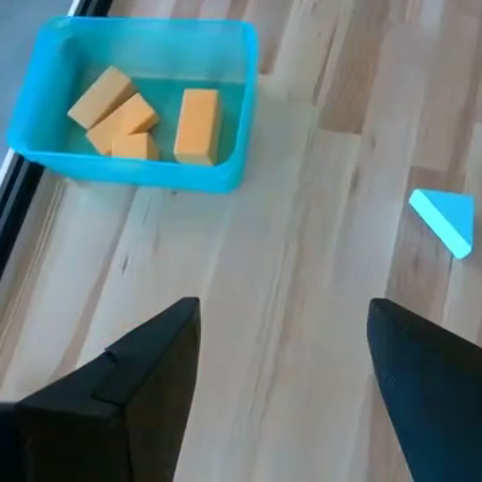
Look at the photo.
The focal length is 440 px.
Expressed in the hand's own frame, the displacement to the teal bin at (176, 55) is 79 mm to the left, 83 mm up and 322 mm forward.
